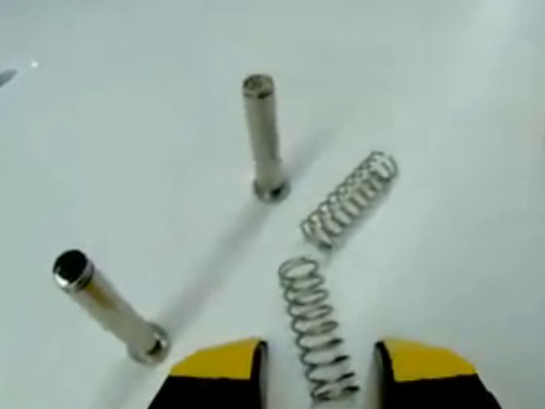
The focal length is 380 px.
camera to the spot at pixel (415, 318) distance pls
(A) 12.7 cm
(B) 21.9 cm
A
How far would I have to move to get from the spot at pixel (274, 59) to the spot at pixel (476, 70) in a straight line?
(A) 14.4 cm
(B) 27.5 cm
A
What is the distance between the camera and the spot at pixel (292, 377)?
(A) 18.8 cm
(B) 11.9 cm
B
Depth reading at the spot at pixel (476, 70)?
(A) 32.4 cm
(B) 22.5 cm
(C) 46.5 cm
B
I'm trying to tell which is farther from the camera, the spot at pixel (50, 195) or the spot at pixel (274, 59).
(A) the spot at pixel (50, 195)
(B) the spot at pixel (274, 59)
B
Tell me which of the spot at pixel (83, 168) and the spot at pixel (41, 2) is more distant from the lens.
(A) the spot at pixel (41, 2)
(B) the spot at pixel (83, 168)
A
